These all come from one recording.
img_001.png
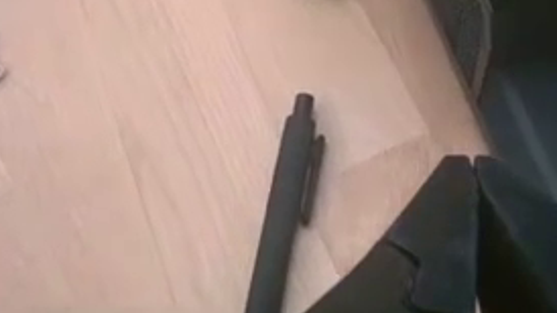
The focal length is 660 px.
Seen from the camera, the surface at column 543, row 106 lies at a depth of 21.6 centimeters.
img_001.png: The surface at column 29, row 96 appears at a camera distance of 24.5 centimeters.
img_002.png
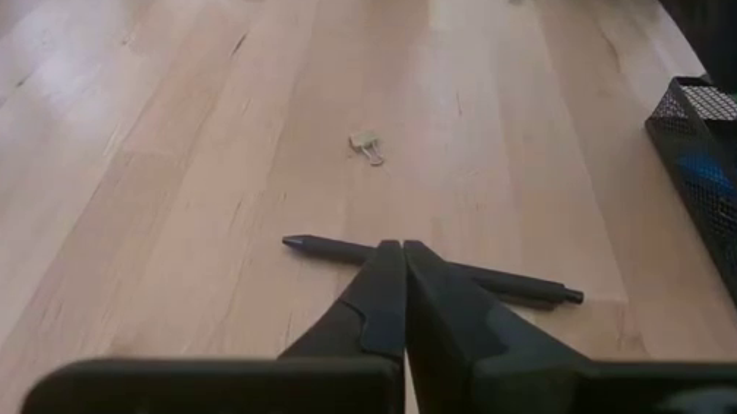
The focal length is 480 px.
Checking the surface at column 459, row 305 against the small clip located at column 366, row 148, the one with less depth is the surface at column 459, row 305.
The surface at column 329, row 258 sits 23.5 centimeters from the camera.
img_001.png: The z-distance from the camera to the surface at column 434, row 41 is 23.5 centimeters.
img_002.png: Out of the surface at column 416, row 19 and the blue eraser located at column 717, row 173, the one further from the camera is the surface at column 416, row 19.
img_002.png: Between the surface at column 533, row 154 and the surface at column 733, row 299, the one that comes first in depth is the surface at column 733, row 299.
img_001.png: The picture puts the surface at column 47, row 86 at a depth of 24.6 centimeters.
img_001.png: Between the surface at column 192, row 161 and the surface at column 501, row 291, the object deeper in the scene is the surface at column 192, row 161.
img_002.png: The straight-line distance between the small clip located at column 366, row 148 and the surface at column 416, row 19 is 15.9 centimeters.
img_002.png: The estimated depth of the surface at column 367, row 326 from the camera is 6.8 centimeters.
